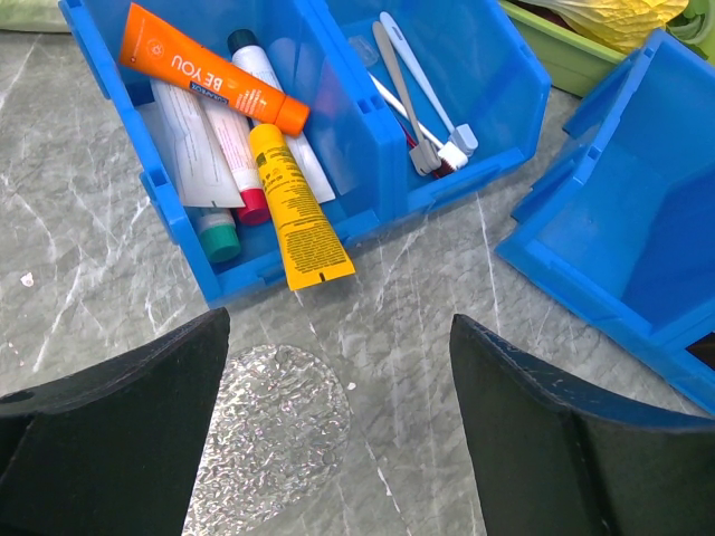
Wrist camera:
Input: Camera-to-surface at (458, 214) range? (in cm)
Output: The depth of the surface at (458, 214) is 42.0 centimetres.
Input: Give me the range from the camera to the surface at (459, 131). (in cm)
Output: The image puts the surface at (459, 131) at a depth of 41.7 centimetres.
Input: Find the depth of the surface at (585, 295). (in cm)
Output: In camera coordinates, the surface at (585, 295) has a depth of 36.6 centimetres.
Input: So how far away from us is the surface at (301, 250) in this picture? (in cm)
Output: The range from the camera to the surface at (301, 250) is 29.8 centimetres.
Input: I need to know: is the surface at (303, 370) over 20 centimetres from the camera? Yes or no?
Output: Yes
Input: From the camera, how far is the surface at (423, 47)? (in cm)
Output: In camera coordinates, the surface at (423, 47) has a depth of 44.5 centimetres.
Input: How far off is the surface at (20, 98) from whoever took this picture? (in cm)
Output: The z-distance from the camera to the surface at (20, 98) is 36.3 centimetres.
